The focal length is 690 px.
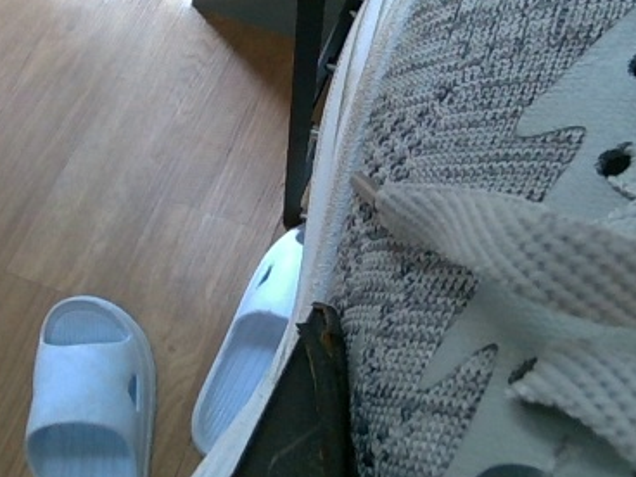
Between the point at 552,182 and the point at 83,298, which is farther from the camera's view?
the point at 83,298

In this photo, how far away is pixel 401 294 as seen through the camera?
0.274 feet

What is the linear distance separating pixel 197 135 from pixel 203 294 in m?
0.20

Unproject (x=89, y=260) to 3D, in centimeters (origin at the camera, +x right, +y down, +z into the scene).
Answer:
(-24.9, 2.3, 74.3)

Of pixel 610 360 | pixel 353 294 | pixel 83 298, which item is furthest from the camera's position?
pixel 83 298

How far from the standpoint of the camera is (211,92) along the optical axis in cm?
84.5

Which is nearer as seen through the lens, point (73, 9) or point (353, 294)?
point (353, 294)

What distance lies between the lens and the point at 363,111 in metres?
0.10

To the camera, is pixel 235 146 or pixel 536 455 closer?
pixel 536 455

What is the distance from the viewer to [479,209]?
75 mm

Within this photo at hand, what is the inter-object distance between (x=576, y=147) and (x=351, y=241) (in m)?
0.03

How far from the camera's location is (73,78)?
840 mm

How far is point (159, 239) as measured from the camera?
0.76 m

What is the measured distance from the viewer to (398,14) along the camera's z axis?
10.9 centimetres

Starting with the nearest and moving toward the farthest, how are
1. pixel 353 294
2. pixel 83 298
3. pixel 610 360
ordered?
pixel 610 360 → pixel 353 294 → pixel 83 298

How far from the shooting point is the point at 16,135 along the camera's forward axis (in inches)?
31.51

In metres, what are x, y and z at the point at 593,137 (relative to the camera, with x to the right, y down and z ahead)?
(0.031, -0.011, 0.078)

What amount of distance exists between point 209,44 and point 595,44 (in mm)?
841

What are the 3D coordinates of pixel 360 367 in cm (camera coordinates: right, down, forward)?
(0.5, 1.5, 8.4)

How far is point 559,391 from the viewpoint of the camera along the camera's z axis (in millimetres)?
67

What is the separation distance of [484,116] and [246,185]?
71.4 cm
